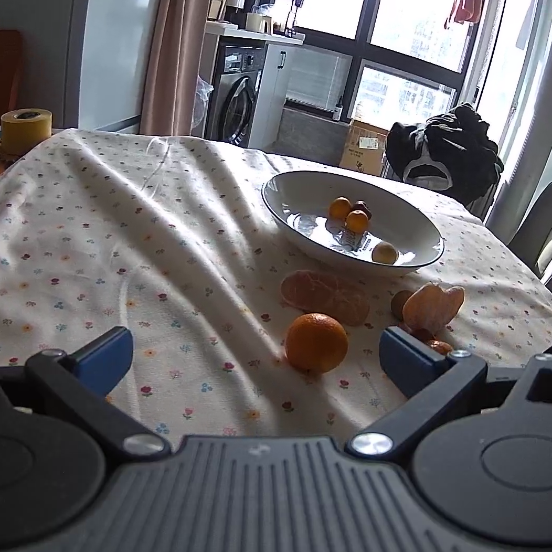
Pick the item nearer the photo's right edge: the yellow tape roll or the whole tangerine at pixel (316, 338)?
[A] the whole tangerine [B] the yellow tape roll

A

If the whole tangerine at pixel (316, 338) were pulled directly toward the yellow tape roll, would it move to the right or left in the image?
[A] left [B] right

A

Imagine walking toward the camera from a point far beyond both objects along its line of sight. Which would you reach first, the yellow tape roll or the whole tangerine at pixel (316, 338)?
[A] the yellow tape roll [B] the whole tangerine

A

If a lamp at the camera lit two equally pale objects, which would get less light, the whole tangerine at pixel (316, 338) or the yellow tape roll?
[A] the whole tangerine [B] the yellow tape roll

B

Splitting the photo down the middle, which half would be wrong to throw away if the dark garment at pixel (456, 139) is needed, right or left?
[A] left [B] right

B

